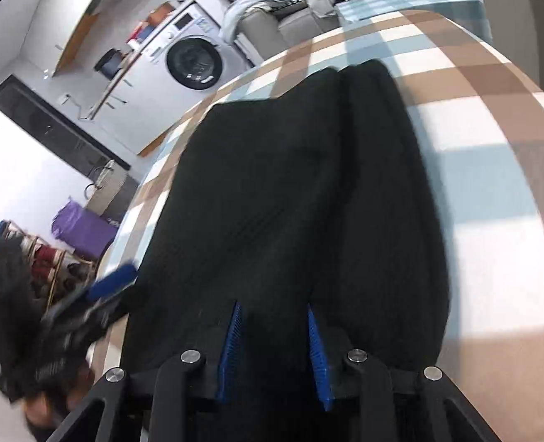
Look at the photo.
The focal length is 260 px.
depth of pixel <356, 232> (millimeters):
136
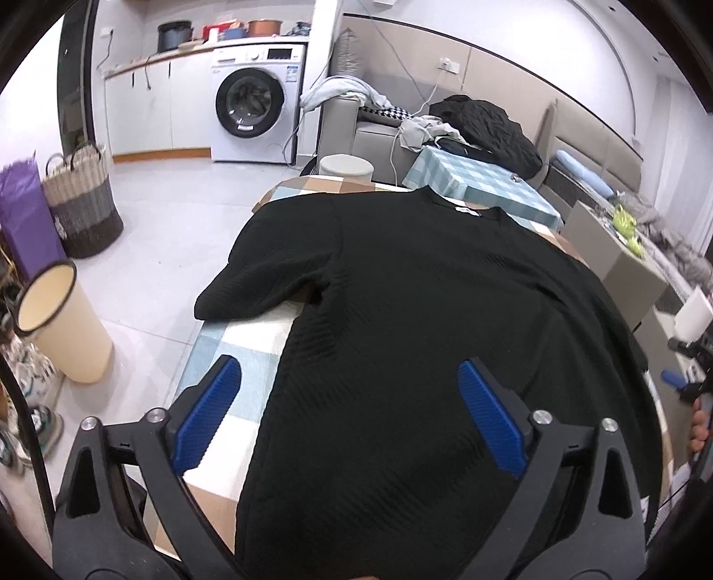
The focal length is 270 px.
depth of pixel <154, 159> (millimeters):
1913
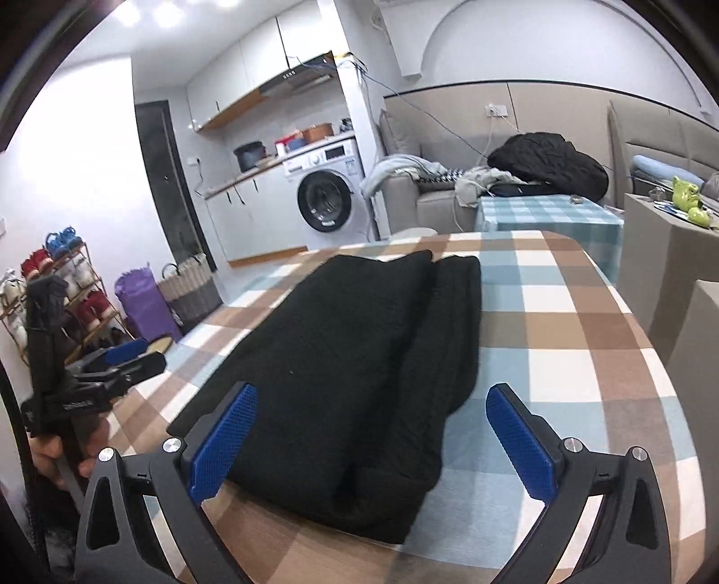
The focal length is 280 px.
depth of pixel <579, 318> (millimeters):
244
